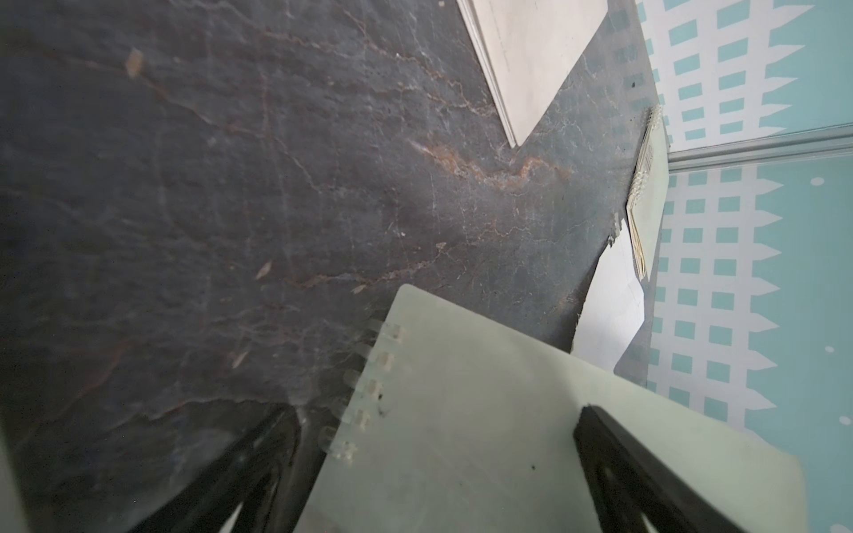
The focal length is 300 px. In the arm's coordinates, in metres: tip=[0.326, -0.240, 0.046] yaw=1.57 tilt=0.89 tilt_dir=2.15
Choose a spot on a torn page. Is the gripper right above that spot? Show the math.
Torn page: pixel (611, 315)
Where the gripper would land: (385, 401)
Offset right in the image ~ 0.321 m
Offset up in the image ~ -0.019 m (measured parallel to the ground, though from here the point appears above the landing spot)
Image right, in the arm's axes = (cos(yaw), sin(yaw)) = (cos(1.57), sin(1.57)) = (0.001, 1.000)
Image up, in the arm's axes = (-sin(yaw), cos(yaw)) = (-1.000, 0.001)
Move = offset right * image right + offset up * image up = 0.321 * (0.001, 1.000) + (-0.019) * (-1.000, 0.001) = (0.019, 0.321) m
Target = tip + move = (0.326, -0.240) + (0.019, 0.321) = (0.345, 0.081) m
Distance to move = sqrt(0.019**2 + 0.321**2) = 0.322 m
Lined up (within 0.02 m)? 0.322 >= 0.02, so no
